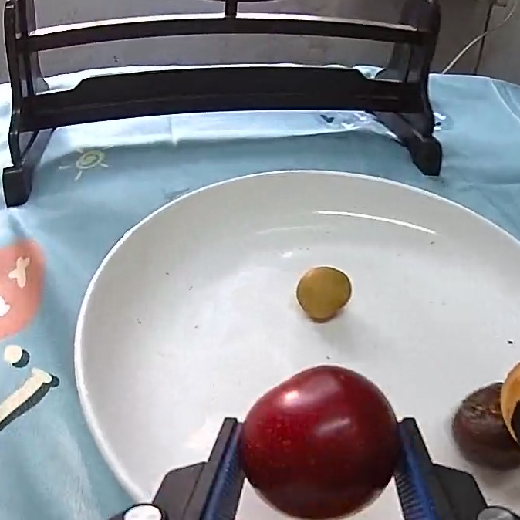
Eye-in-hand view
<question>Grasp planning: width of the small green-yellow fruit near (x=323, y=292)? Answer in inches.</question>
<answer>1.1 in, roughly.</answer>
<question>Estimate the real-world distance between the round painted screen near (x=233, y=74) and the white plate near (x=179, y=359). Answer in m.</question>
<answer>Approximately 0.263 m.</answer>
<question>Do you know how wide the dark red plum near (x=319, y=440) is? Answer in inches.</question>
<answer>About 1.5 in across.</answer>
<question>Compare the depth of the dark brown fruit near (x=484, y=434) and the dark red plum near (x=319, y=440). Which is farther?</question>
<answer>It's the dark brown fruit.</answer>
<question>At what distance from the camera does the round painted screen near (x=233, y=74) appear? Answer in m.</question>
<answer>Its depth is about 0.360 m.</answer>
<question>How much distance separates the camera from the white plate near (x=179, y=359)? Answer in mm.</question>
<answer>About 216 mm from the camera.</answer>
